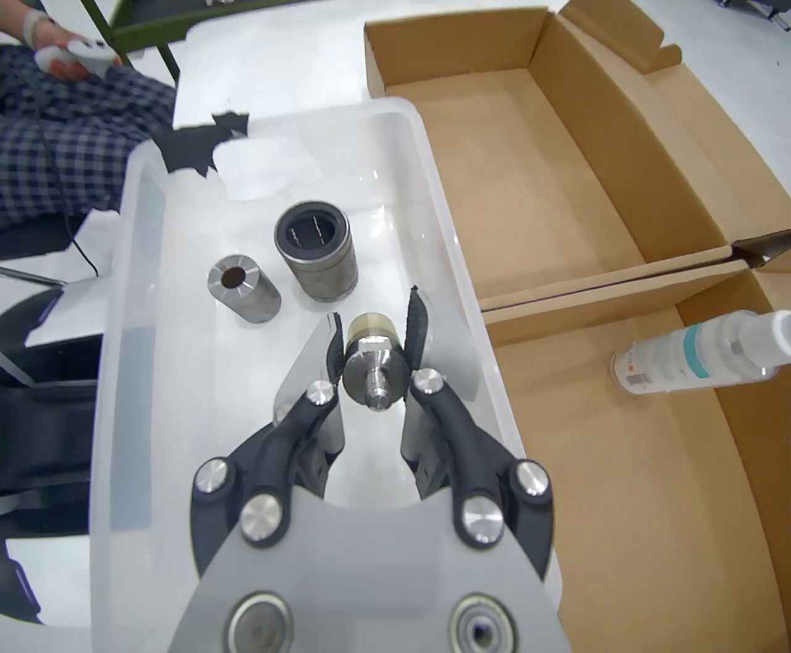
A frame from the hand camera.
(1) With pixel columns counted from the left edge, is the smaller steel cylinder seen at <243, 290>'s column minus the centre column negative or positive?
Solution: Negative.
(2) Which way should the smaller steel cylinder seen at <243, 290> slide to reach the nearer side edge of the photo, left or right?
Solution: Left.
